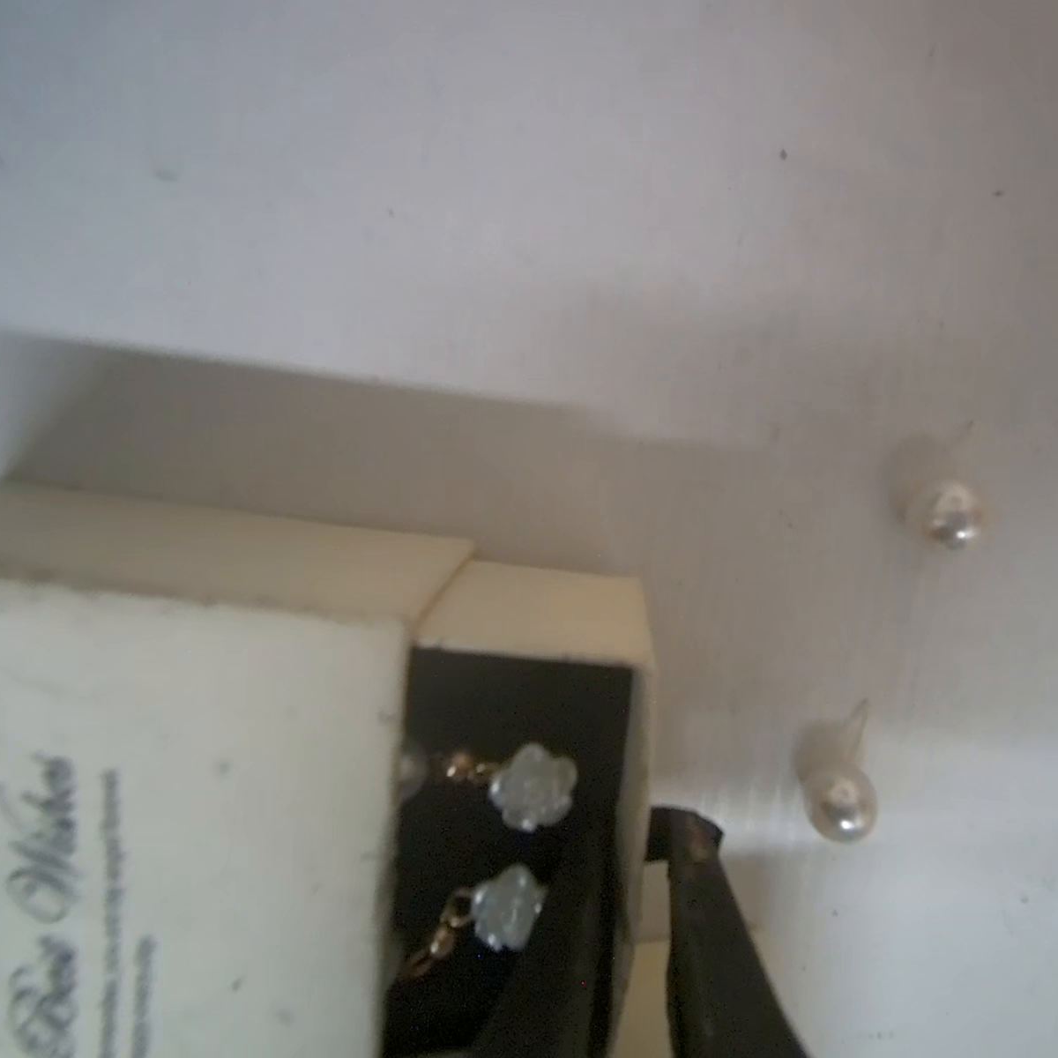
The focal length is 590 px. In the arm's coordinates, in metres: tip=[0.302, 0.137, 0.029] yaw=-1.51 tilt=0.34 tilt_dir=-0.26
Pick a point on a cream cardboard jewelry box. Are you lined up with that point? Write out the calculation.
Cream cardboard jewelry box: at (88, 692)
Spot straight below the gripper: (620, 862)
Gap right in the picture ≈ -0.061 m
Gap up in the picture ≈ 0.037 m
Picture right, in the arm's axes = (cos(yaw), sin(yaw)) = (cos(-1.51), sin(-1.51)) = (0.061, -0.998)
Picture up, in the arm's axes = (-sin(yaw), cos(yaw)) = (0.998, 0.061)
Move = gap right · picture right + gap up · picture up = -0.061 · (0.061, -0.998) + 0.037 · (0.998, 0.061) = (0.033, 0.063) m
Goal = tip + move = (0.302, 0.137) + (0.033, 0.063) = (0.335, 0.200) m
Distance to move = √(0.033² + 0.063²) = 0.071 m
Lined up (within 0.02 m)? 0.071 ≥ 0.02, so no
